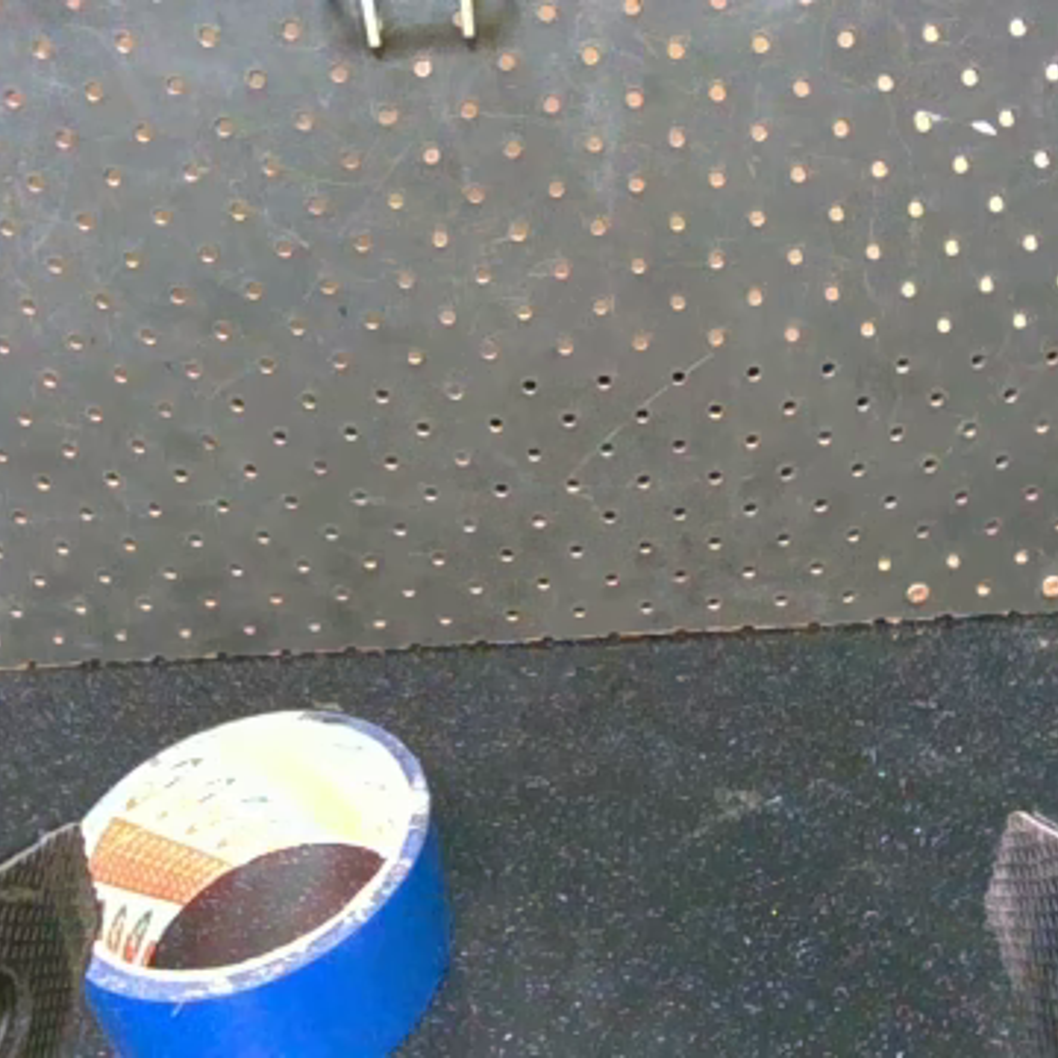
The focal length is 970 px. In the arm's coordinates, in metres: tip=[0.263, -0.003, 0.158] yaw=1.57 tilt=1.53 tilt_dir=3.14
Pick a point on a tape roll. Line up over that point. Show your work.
Tape roll: at (263, 880)
Going straight down, the gripper lands: below the image
Gap right in the image ≈ -0.093 m
Gap up in the image ≈ 0.119 m
Image right, in the arm's axes = (cos(yaw), sin(yaw)) = (cos(1.57), sin(1.57)) = (0.001, 1.000)
Image up, in the arm's axes = (-sin(yaw), cos(yaw)) = (-1.000, 0.001)
Move = gap right × image right + gap up × image up = -0.093 × (0.001, 1.000) + 0.119 × (-1.000, 0.001) = (-0.119, -0.093) m
Goal = tip + move = (0.263, -0.003) + (-0.119, -0.093) = (0.144, -0.096) m
Length of the move = √((-0.119)² + (-0.093)²) = 0.151 m
Lined up to begin with (within 0.02 m)? 0.151 ≥ 0.02, so no
